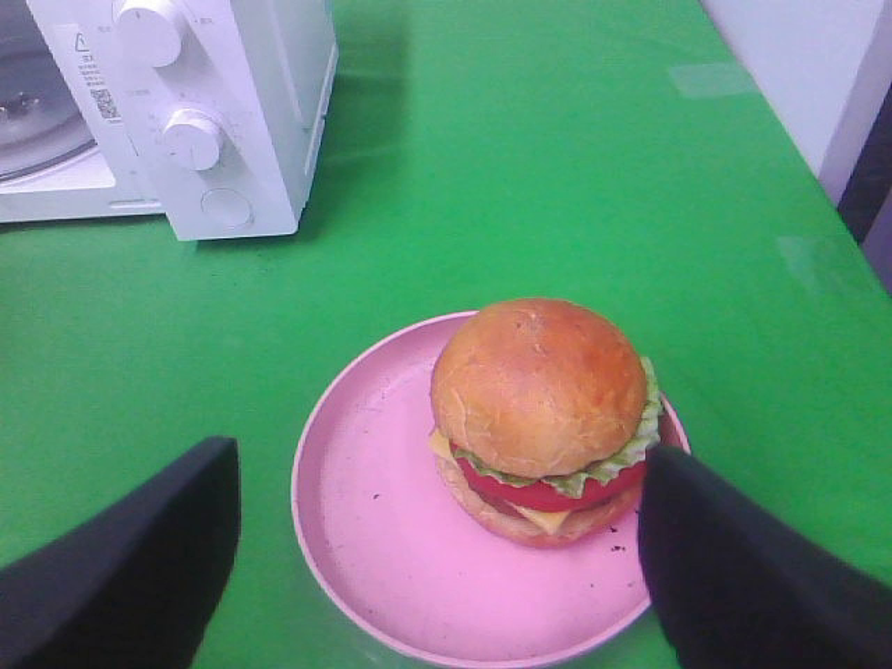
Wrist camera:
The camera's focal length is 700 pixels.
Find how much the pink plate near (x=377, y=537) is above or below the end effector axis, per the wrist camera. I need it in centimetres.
down by 18.0
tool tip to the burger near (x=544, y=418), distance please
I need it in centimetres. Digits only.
21.0
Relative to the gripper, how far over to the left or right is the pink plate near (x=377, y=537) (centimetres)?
left by 3.4
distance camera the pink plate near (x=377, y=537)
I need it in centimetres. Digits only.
38.1
